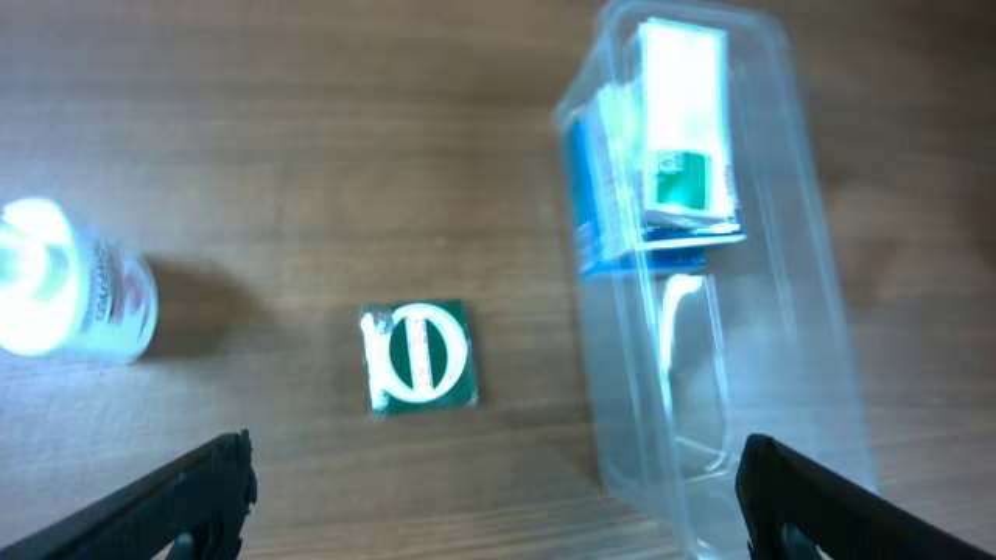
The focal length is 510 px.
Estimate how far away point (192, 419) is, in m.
0.28
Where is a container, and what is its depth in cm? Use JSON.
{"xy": [721, 363], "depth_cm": 38.0}
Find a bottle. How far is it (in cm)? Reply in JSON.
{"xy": [78, 285], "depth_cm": 20.1}
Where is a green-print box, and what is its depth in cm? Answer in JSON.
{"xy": [416, 335], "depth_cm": 29.9}
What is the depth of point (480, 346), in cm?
33.4
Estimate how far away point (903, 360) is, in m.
0.43
